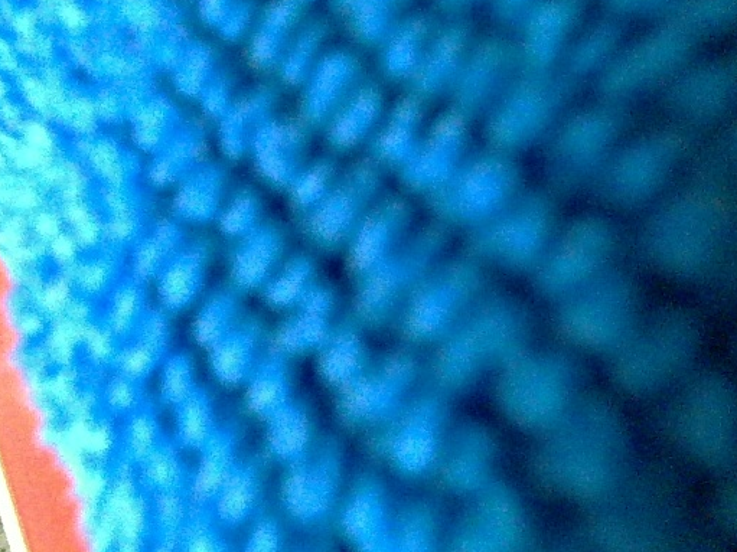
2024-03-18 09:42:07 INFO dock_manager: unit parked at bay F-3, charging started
Q1. Give me the range from the camera to the spot at (586, 159). A rough figure will do.
A1. 22 millimetres.

Q2. How long would a straight line from the spot at (584, 473) to the blue fuzzy towel near (403, 241) be? A rough figure will do.
A2. 11 millimetres.

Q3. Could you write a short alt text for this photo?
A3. A blurry close-up of a bumpy, fuzzy blue surface beside a reddish-orange edge.

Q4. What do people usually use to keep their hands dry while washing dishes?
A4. rubber gloves

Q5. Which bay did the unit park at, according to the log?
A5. F-3

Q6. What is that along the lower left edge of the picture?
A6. a reddish-orange strip or surface

Q7. Please tell me the depth of the blue fuzzy towel near (403, 241) as seen from the camera. A rough figure will do.
A7. 23 millimetres.

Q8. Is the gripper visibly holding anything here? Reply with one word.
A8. Unclear

